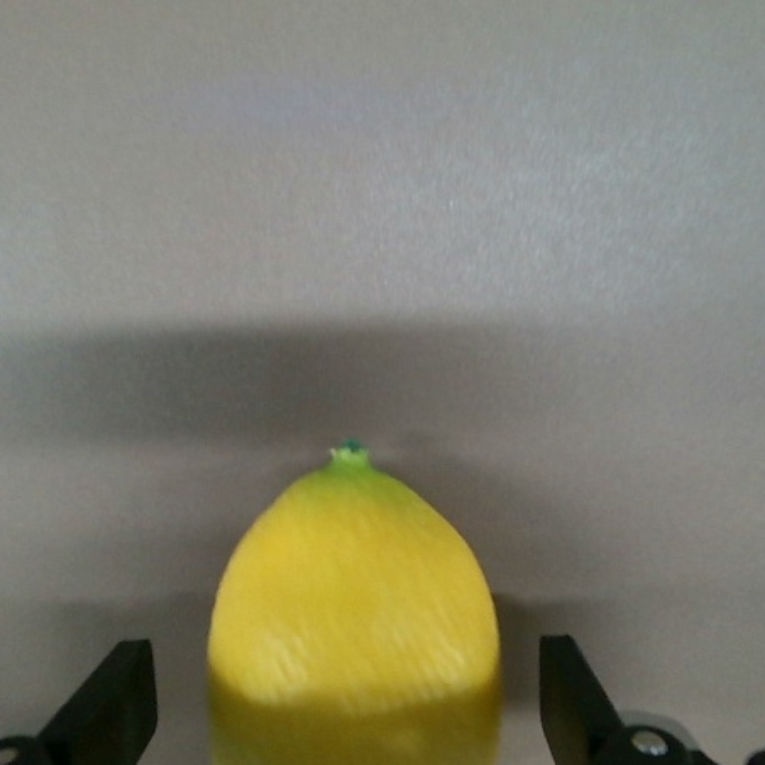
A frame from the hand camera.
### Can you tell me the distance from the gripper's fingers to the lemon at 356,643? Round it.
2 inches

